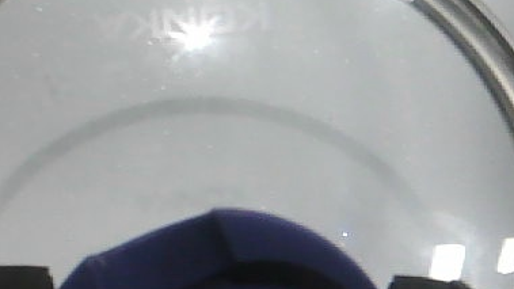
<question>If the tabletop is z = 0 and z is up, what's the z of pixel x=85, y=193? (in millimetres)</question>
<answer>0 millimetres</answer>
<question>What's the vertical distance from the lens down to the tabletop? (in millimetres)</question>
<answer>210 millimetres</answer>
